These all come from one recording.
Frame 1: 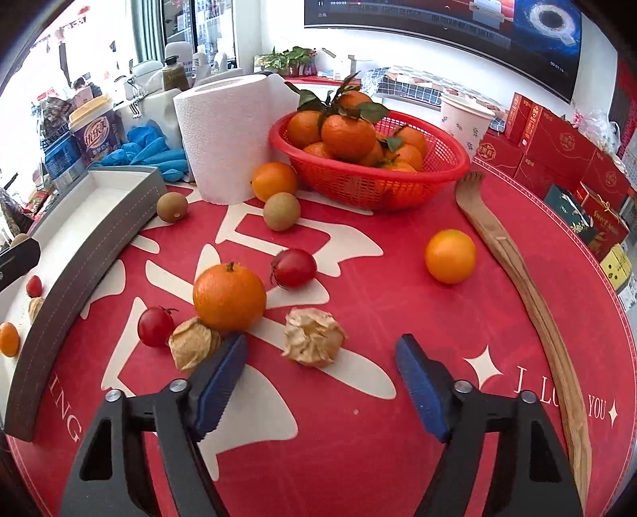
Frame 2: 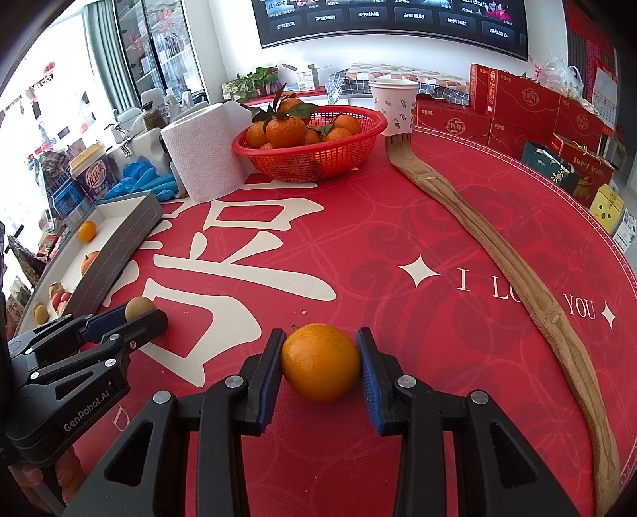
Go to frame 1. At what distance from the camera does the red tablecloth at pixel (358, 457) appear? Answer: From the lens, the red tablecloth at pixel (358, 457) is about 0.087 meters away.
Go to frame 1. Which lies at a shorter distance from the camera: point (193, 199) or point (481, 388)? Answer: Point (193, 199) and point (481, 388) differ in depth, and the closer of them is point (481, 388).
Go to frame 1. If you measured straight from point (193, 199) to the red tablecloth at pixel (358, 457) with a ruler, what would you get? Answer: Straight-line distance, point (193, 199) to the red tablecloth at pixel (358, 457): 0.233 meters.
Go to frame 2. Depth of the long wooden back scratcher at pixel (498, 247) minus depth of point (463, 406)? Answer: The camera's distance to the long wooden back scratcher at pixel (498, 247) is greater than its distance to point (463, 406) by 0.080 meters.
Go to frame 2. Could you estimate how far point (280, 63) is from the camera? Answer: Point (280, 63) sits 1.318 meters from the camera.
